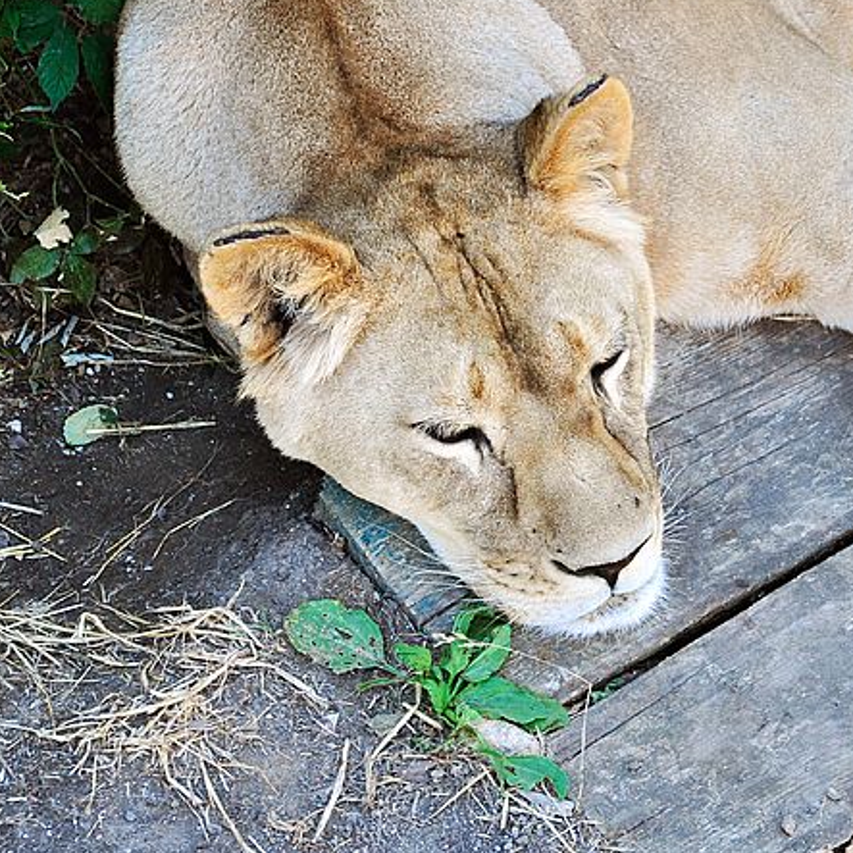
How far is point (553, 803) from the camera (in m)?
2.850
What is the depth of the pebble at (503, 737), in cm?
292.4
